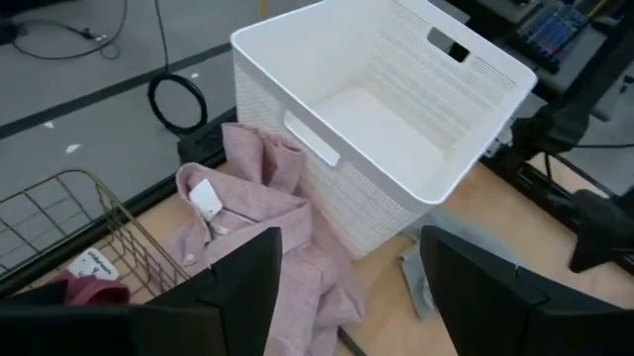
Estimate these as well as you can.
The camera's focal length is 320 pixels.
What advance is still needed to bring the fingertips level with the maroon cloth near (x=94, y=290)? A rough figure will do.
=> 6 in.
Estimate the left/right move needed to align the gripper with the maroon cloth near (x=94, y=290). A rough figure will do.
=> Left by 9 in.
Tell me whether the hand should shift up or down, as the wrist camera sees it, to point at the maroon cloth near (x=94, y=290).
=> Down.
From the wrist camera, does the pink shirt near (x=267, y=218) show up left or right of the gripper?
=> Left.
From the camera, how far is the pink shirt near (x=267, y=218)? A rough figure will do.
=> 15 in.
